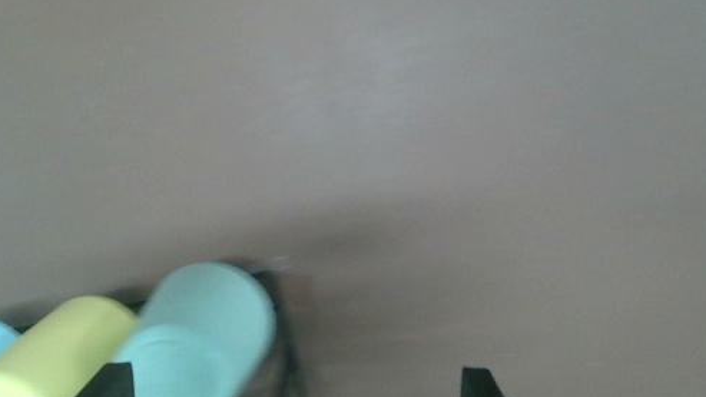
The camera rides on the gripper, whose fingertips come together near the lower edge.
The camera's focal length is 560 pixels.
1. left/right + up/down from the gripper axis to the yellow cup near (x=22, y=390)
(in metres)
left: 0.140 meters, down: 0.054 meters
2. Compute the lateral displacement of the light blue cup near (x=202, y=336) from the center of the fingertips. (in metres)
left: 0.056 meters
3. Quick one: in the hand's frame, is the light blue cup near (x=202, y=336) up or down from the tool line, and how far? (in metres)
down: 0.032 meters
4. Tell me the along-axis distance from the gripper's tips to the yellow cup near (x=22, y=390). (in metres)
about 0.096 meters
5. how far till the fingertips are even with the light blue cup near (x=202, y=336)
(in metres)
about 0.108 meters
